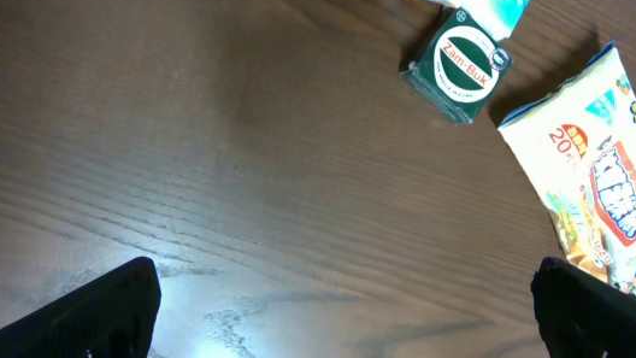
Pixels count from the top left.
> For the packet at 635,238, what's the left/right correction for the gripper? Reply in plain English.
The lateral offset of the packet at 635,238 from the gripper fingertips is 0.257 metres right.
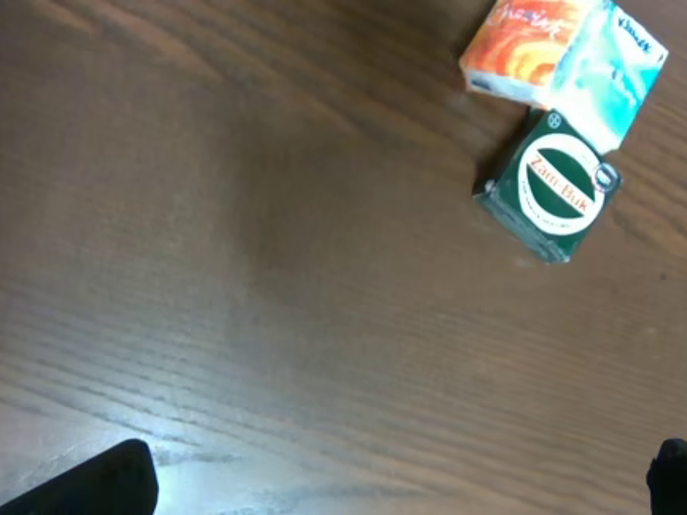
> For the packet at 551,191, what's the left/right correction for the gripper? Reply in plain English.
The lateral offset of the packet at 551,191 from the gripper fingertips is 0.085 metres right.
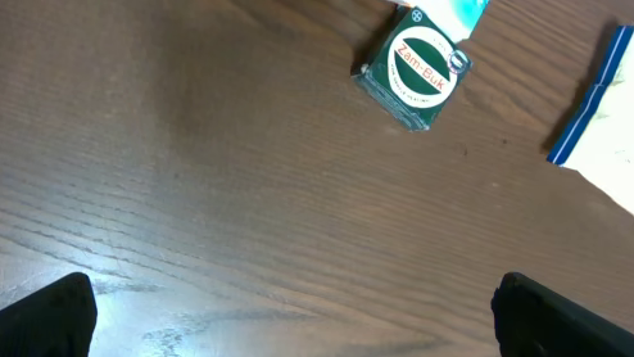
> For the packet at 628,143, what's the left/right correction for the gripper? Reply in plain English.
The lateral offset of the packet at 628,143 from the gripper fingertips is 0.297 metres right.
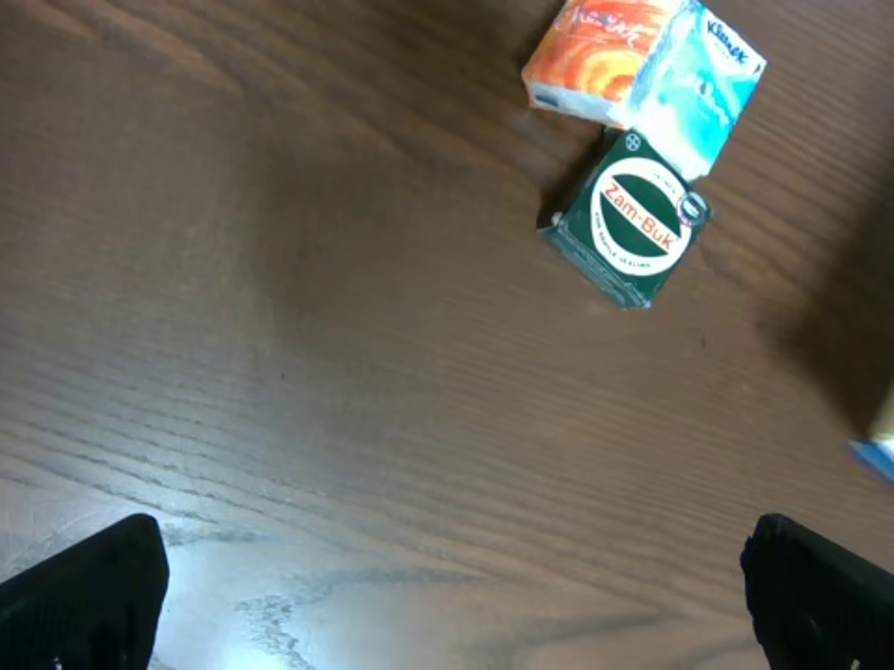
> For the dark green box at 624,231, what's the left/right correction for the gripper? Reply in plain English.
The lateral offset of the dark green box at 624,231 from the gripper fingertips is 0.083 metres right.
